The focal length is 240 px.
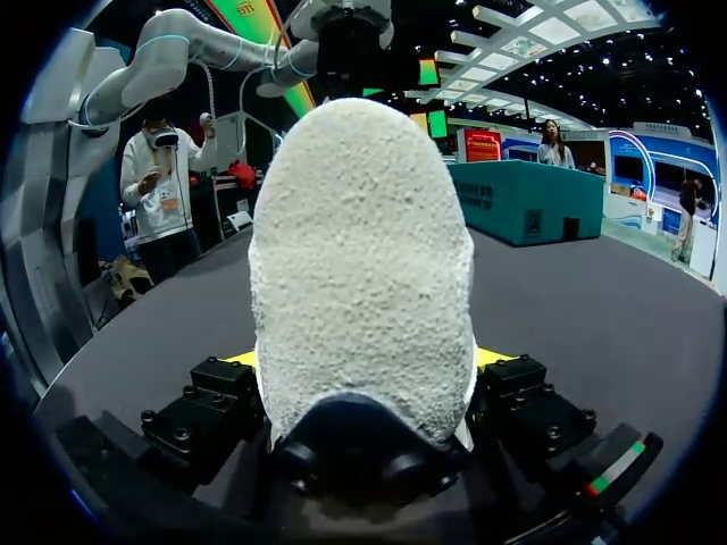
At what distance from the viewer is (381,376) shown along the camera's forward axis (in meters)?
0.051

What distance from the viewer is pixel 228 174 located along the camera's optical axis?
190.9 cm

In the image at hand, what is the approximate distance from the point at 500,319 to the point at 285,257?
0.178m

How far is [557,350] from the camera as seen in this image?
0.400 feet

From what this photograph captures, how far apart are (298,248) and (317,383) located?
0.110ft

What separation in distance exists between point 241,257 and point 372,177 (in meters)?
0.433

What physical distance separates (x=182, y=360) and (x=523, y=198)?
0.467 metres

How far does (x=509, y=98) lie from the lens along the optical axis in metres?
5.225

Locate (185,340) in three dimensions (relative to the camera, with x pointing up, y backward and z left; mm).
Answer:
(-73, -166, 169)

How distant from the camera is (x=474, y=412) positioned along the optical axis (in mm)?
70

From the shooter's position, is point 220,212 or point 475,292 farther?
point 220,212

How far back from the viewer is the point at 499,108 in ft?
18.656

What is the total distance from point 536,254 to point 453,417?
34.1cm

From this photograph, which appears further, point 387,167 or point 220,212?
point 220,212

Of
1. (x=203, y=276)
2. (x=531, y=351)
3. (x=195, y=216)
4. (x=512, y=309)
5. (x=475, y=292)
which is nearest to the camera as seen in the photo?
(x=531, y=351)

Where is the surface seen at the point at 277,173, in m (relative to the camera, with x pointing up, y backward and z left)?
(0.024, -0.060, 0.025)

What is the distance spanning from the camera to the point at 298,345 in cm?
5.4

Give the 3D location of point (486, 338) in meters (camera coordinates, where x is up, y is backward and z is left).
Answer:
(-0.056, -0.153, -0.085)

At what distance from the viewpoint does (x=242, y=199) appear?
2.130 m

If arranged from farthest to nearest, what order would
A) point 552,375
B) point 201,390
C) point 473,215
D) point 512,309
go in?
point 473,215 > point 512,309 > point 552,375 > point 201,390

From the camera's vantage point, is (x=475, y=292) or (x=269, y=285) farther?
(x=475, y=292)

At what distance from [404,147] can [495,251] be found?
0.326 metres

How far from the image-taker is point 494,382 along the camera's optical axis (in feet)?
0.215
